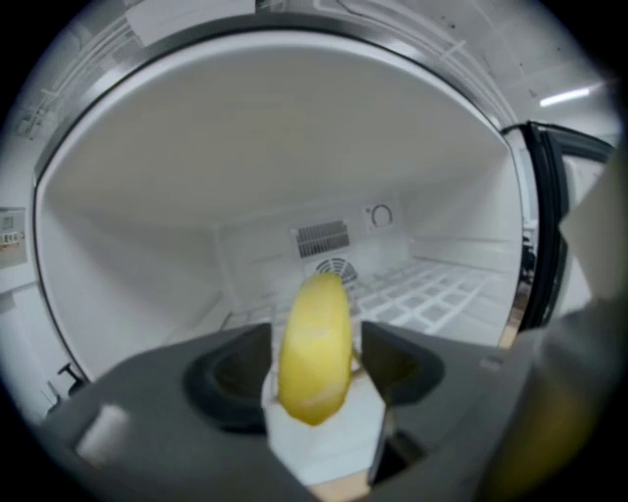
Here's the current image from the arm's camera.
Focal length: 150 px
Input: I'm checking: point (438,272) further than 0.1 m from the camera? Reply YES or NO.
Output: YES.
